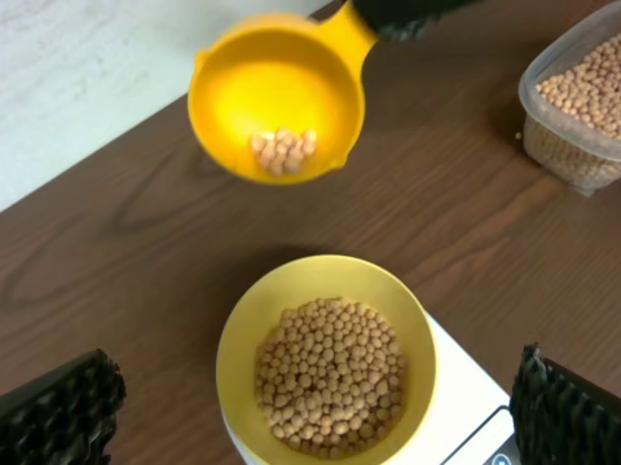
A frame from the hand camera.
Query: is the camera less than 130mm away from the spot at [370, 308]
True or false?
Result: false
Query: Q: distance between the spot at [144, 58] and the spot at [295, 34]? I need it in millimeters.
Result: ~332mm
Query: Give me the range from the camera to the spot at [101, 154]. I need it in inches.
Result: ~17.6in
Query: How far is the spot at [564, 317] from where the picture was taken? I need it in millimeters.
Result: ~296mm
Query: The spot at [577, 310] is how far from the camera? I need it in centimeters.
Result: ~29.6cm
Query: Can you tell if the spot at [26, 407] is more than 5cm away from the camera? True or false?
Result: true
